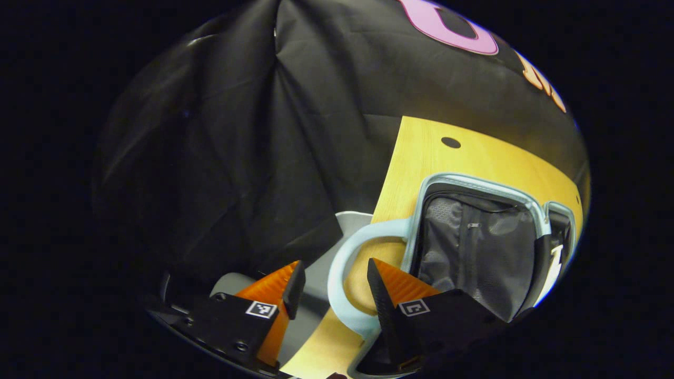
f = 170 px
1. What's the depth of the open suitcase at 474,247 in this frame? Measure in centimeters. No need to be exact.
14 centimeters.
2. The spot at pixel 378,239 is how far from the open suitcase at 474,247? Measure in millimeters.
129 millimeters.
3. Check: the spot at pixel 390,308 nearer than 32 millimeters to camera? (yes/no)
No.
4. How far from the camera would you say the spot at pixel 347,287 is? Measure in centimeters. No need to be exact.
17 centimeters.
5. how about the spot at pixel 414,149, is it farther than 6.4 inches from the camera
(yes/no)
Yes.
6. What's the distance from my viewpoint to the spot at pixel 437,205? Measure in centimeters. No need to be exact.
19 centimeters.
